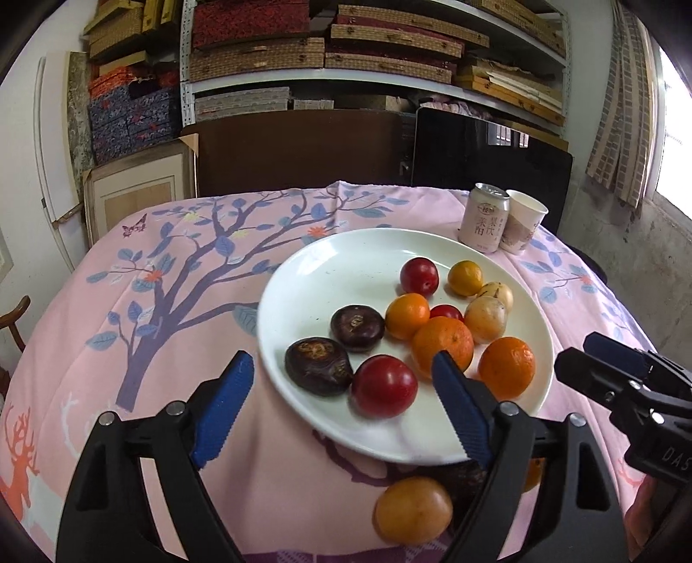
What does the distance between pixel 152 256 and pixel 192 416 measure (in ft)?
1.120

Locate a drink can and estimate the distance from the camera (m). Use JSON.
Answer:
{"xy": [484, 223], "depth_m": 0.324}

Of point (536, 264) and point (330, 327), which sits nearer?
point (330, 327)

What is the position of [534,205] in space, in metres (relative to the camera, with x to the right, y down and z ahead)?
(0.307, -0.128, 0.328)

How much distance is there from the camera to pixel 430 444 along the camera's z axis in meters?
0.143

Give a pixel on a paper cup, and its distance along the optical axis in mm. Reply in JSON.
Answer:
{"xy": [522, 227], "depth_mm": 319}

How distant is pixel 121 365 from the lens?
0.175m

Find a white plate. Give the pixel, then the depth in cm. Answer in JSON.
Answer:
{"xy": [346, 269], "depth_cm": 28.4}

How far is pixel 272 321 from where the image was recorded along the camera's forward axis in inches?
7.72

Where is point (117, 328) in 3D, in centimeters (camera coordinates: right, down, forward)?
(-24.0, 4.6, 20.7)

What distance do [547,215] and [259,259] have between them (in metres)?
1.516

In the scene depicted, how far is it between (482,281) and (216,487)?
0.289 m

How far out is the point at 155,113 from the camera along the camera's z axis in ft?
2.539

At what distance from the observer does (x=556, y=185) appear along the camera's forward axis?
3.341 feet

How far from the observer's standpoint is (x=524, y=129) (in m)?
0.886

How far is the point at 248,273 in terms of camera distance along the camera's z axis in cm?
28.3

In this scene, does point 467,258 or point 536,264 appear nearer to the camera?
point 467,258

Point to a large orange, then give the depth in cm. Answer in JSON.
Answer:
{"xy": [507, 368], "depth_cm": 14.8}

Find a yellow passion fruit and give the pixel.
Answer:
(412, 510)

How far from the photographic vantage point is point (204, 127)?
32.36 inches

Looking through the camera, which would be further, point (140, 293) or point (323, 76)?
point (323, 76)

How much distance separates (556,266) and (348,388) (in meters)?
0.381

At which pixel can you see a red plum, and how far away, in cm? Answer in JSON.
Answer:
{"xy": [384, 386], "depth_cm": 14.6}
